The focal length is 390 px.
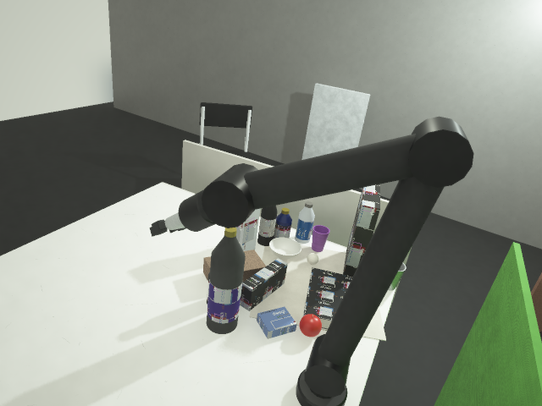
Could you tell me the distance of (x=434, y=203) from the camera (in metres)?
0.641

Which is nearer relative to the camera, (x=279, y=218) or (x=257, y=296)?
(x=257, y=296)

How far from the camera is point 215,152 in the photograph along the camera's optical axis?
1.871m

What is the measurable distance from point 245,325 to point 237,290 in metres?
0.150

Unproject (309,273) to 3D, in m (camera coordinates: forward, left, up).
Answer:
(1.352, -0.135, -0.248)

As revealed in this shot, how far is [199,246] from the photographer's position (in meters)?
1.418

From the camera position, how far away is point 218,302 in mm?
1008

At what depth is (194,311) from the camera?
111.9 cm

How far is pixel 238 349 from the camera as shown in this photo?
1016mm

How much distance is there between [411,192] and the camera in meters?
0.632

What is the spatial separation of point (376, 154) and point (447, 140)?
105 mm

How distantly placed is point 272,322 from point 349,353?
31.0 centimetres

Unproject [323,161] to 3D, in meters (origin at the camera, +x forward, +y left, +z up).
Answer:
(0.645, -0.087, 0.070)

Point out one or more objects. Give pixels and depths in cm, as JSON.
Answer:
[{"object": "box", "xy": [262, 284], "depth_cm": 115.4}, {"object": "bottle", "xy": [283, 224], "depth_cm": 146.1}, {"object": "bowl", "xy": [284, 248], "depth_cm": 146.6}, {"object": "cup", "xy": [319, 238], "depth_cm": 144.7}]

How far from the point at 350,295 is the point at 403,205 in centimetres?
22.3

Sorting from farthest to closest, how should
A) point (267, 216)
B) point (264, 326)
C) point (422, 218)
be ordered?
point (267, 216)
point (264, 326)
point (422, 218)

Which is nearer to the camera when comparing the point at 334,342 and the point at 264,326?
the point at 334,342

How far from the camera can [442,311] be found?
8.068 ft
